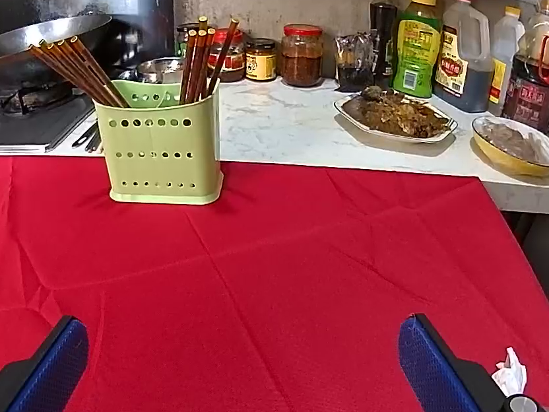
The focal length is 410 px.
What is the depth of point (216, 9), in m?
0.86
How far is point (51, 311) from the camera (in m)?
0.35
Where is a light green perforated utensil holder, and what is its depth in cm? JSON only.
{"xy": [161, 146], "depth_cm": 45.6}
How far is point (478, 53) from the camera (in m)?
0.73
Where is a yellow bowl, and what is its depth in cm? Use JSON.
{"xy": [505, 161], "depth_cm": 55.6}
